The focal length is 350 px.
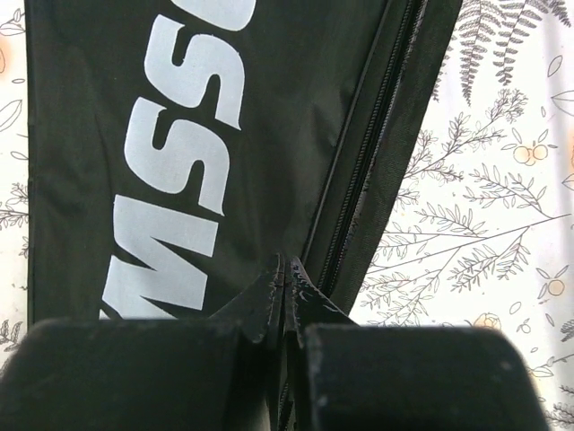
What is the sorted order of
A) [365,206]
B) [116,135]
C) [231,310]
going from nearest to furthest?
1. [231,310]
2. [116,135]
3. [365,206]

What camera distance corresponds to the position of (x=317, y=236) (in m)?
0.17

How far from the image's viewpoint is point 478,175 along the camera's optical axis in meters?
0.19

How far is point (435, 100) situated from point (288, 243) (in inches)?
4.27

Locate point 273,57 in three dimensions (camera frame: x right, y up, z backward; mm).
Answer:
(-7, 77, -166)

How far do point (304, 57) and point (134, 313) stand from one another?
0.481 feet

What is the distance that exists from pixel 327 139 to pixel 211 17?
0.263ft

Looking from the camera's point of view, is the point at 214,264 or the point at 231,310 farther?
the point at 214,264

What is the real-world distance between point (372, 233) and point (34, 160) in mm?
174

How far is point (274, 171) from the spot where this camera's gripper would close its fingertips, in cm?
4.6

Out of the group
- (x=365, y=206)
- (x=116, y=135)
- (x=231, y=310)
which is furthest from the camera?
(x=365, y=206)

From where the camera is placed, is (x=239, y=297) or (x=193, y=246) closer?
(x=239, y=297)

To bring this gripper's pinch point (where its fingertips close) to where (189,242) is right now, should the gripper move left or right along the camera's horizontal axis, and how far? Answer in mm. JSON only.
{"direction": "left", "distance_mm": 45}

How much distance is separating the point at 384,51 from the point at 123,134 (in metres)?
0.13

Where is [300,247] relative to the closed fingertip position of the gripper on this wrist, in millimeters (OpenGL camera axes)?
(8, 5, -24)

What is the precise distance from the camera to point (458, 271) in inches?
7.49

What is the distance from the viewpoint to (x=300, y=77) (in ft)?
0.55

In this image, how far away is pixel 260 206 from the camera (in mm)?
169

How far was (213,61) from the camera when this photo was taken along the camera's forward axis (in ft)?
0.54

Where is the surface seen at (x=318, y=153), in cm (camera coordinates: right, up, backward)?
(1.5, 3.2, -17.1)

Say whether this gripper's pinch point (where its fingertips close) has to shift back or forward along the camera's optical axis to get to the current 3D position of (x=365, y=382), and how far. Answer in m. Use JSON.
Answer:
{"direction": "back", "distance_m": 0.111}

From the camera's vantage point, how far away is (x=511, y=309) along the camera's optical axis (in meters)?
0.19

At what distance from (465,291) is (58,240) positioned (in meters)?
0.21

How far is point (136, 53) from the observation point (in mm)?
162

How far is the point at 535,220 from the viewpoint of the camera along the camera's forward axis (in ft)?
0.62

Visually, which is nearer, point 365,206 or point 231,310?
point 231,310

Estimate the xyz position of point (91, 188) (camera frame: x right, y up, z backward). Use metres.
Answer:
(-0.093, 0.014, -0.163)
